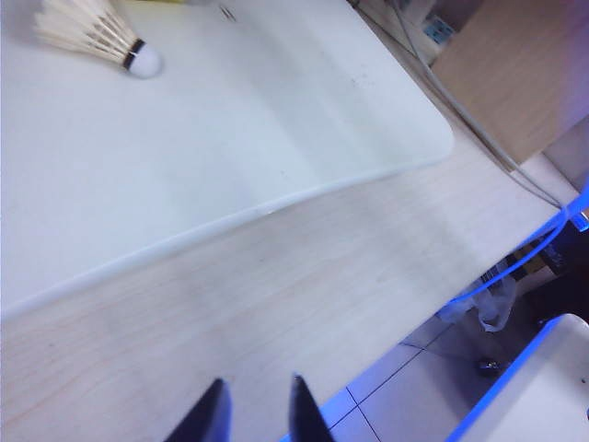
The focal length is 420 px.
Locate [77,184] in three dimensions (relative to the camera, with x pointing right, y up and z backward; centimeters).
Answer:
(-15.2, 2.5, -28.4)

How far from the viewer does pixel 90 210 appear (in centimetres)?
27.8

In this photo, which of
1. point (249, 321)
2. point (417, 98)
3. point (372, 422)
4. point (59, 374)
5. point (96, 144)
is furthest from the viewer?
point (372, 422)

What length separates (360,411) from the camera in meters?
1.137

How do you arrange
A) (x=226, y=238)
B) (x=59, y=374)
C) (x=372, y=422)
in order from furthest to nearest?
(x=372, y=422) > (x=226, y=238) > (x=59, y=374)

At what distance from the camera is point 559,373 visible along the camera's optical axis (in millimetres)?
430

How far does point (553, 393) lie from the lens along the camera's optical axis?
41.2cm

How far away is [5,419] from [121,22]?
0.948 ft

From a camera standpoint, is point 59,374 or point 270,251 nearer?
point 59,374

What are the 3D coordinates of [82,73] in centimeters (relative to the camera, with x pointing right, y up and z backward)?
(-17.3, 11.7, -33.1)

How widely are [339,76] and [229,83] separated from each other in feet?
0.450

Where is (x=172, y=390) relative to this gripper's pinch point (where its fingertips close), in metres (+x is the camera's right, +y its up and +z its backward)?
(-0.083, -0.081, -0.202)

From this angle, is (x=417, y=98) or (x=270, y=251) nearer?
(x=270, y=251)

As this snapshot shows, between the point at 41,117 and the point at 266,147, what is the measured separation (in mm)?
170

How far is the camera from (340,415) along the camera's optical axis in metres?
1.110

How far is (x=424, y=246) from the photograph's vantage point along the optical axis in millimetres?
470

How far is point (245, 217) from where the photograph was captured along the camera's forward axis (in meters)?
0.330

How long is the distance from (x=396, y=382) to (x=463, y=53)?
37.28 inches

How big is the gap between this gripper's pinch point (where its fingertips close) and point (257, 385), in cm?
24.5

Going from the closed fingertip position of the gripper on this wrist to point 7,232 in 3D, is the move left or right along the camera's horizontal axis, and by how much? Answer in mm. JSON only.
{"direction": "left", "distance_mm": 167}

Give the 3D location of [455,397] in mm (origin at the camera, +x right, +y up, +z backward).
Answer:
(466, -535, -1283)

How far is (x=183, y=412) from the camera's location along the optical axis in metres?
0.293

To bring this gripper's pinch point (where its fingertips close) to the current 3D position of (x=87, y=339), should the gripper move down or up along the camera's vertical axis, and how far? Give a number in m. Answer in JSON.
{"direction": "down", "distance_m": 0.043}

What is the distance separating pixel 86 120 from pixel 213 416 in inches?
11.52

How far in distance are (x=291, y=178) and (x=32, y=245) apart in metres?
0.197

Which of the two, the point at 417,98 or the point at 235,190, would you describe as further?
the point at 417,98

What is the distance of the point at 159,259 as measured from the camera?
340mm
